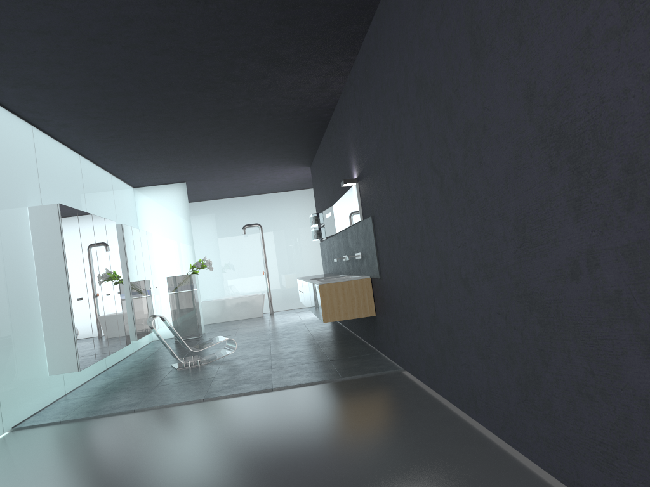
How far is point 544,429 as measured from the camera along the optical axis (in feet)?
10.3

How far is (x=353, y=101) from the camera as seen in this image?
24.4 ft

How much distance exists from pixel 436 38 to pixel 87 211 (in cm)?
766

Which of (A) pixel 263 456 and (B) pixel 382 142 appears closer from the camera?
(A) pixel 263 456

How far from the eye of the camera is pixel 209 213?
17739 millimetres

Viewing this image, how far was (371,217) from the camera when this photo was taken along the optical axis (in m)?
7.17

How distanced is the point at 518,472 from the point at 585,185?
1792mm

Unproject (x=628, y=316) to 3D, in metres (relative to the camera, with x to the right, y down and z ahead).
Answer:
(1.22, 0.25, 2.27)

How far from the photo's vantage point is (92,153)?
9871 mm

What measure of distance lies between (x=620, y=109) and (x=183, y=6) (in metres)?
4.11

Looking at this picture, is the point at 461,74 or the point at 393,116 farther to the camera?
the point at 393,116

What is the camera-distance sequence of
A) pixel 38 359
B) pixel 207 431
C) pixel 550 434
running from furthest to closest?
1. pixel 38 359
2. pixel 207 431
3. pixel 550 434

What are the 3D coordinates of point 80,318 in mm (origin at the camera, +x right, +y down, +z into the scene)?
(-3300, 849, 7590)

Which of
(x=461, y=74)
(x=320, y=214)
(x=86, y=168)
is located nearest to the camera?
(x=461, y=74)

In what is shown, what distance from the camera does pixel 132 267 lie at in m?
11.0

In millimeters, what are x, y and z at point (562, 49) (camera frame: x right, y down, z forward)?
(1050, -911, 2486)

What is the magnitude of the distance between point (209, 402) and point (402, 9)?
4418 mm

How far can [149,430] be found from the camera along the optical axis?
17.5ft

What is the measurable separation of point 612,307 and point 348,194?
6361 mm

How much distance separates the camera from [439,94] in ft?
13.5

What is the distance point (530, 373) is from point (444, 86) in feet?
6.76

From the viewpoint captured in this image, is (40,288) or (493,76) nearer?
(493,76)

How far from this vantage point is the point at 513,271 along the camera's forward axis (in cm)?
327
